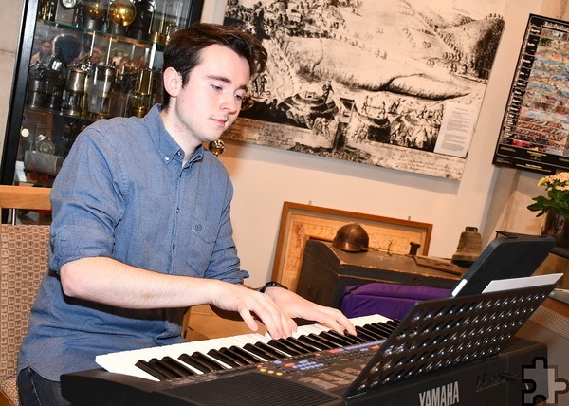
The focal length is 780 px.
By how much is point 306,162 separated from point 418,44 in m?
1.03

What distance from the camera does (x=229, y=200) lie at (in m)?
2.43

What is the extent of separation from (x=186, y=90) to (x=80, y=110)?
8.14 ft

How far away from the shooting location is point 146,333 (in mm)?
2098

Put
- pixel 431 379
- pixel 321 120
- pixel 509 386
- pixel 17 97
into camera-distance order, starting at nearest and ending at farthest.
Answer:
1. pixel 431 379
2. pixel 509 386
3. pixel 17 97
4. pixel 321 120

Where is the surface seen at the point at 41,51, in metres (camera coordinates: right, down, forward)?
(-1.33, -0.83, 4.30)

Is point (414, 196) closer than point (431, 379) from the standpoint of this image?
No

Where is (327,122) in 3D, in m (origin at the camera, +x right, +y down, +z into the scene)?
(0.27, -0.50, 4.93)

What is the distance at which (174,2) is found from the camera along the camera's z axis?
453 cm

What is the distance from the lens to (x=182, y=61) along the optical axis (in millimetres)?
2217

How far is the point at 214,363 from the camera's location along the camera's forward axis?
151cm

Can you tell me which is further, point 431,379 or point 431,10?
point 431,10

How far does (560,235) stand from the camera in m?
3.77

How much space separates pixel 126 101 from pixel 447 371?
3298 millimetres

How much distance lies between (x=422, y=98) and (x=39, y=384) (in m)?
3.70

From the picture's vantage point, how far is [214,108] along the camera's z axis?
2.14 meters

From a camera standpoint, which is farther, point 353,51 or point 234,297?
point 353,51

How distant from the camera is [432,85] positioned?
200 inches

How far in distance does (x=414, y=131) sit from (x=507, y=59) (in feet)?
2.64

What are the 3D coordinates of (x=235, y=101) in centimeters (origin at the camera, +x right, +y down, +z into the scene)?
(-13, -28, 216)

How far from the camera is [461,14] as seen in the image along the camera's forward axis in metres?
5.03

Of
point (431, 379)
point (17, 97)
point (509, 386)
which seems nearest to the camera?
point (431, 379)

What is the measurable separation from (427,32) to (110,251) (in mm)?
3605
